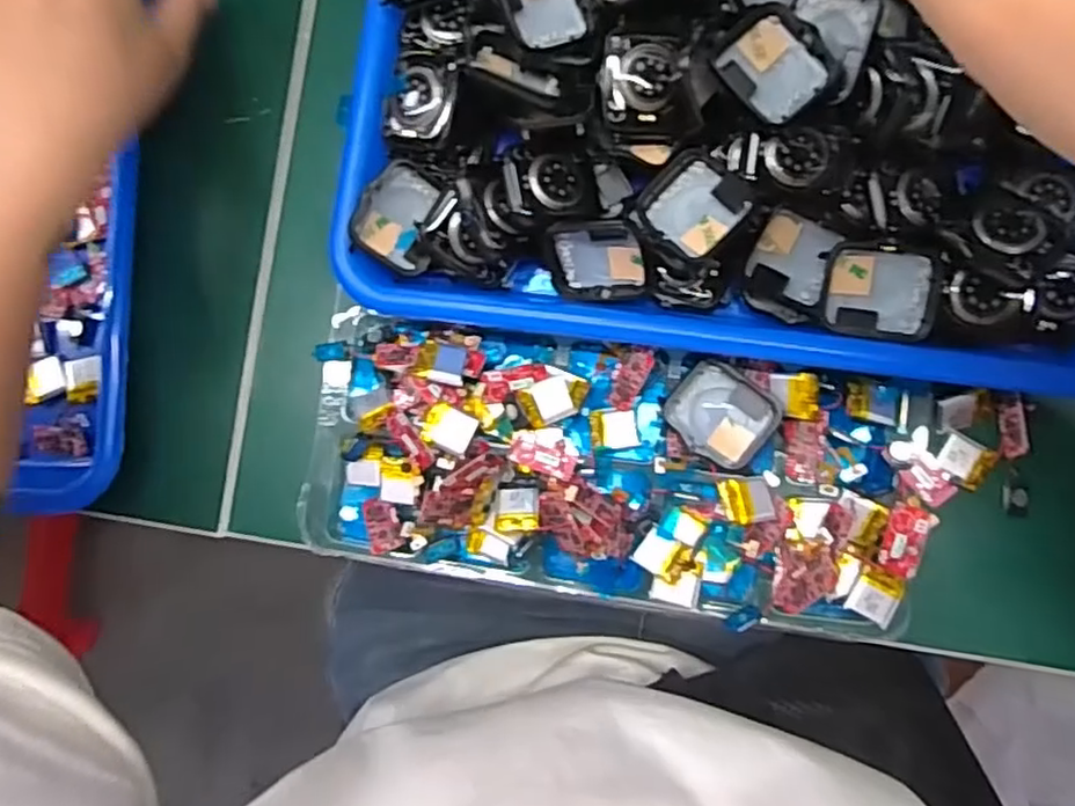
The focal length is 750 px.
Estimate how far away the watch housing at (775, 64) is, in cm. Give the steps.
Edge pixels: (737, 22), (818, 103)
Real span ≈ 4.4 cm
Span in pixels = √((818 - 737)² + (103 - 22)²) = 115 px
Depth = focal length × real span / span in pixels = 750 × 4.4 / 115 = 28.7 cm
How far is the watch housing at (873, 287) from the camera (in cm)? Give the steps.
Edge pixels: (823, 292), (937, 292)
Real span ≈ 4.5 cm
Span in pixels = 937 - 823 = 114 px
Depth = focal length × real span / span in pixels = 750 × 4.5 / 114 = 29.6 cm
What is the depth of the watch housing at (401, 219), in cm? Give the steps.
Edge pixels: (423, 175), (380, 261)
Real span ≈ 4.1 cm
Span in pixels = √((423 - 380)² + (261 - 175)²) = 96 px
Depth = focal length × real span / span in pixels = 750 × 4.1 / 96 = 32.0 cm
